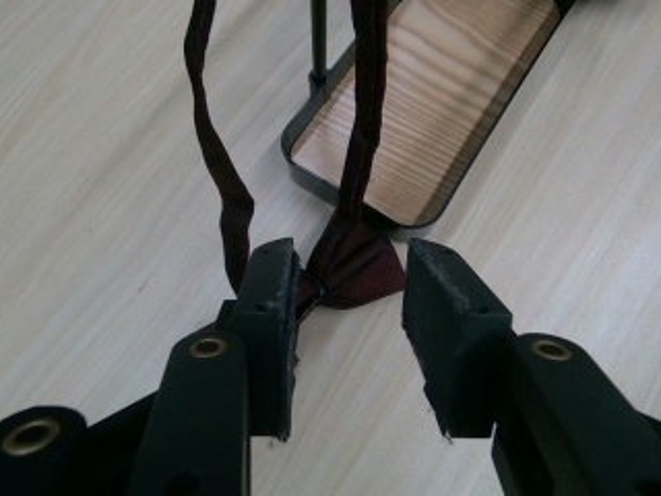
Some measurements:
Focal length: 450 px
<question>Quick check: how far is point (248, 149) from point (304, 391)?
A) 7.1 cm
B) 32.4 cm
C) 3.3 cm
D) 15.1 cm</question>
<answer>D</answer>
<question>Need depth of point (182, 267) from the camera.
A) 17.2 cm
B) 26.4 cm
C) 40.4 cm
D) 11.2 cm</question>
<answer>B</answer>
<question>Check if point (248, 149) is closer to camera than point (304, 391).
A) No
B) Yes</question>
<answer>A</answer>
<question>What's the z-distance of point (317, 261) from the camera?
A) 12.0 cm
B) 24.7 cm
C) 104.7 cm
D) 50.8 cm</question>
<answer>B</answer>
<question>What's the depth of point (44, 240) in this frame?
A) 27.1 cm
B) 53.3 cm</question>
<answer>A</answer>
<question>Could you estimate how far point (44, 339) is from the camera?
A) 25.4 cm
B) 12.9 cm</question>
<answer>A</answer>
